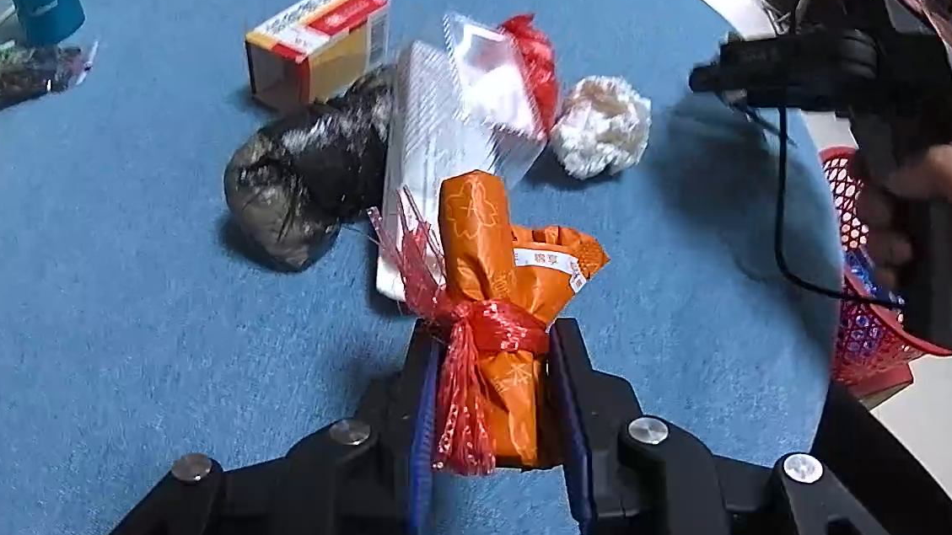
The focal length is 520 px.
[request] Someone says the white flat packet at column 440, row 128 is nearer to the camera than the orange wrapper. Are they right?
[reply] no
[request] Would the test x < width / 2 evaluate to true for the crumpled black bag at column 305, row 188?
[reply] yes
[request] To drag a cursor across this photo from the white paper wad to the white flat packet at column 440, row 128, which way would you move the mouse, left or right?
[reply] left
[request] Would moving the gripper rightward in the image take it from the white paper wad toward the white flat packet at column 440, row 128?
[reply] no
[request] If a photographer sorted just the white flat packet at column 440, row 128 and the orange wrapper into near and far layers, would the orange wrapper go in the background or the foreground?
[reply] the foreground
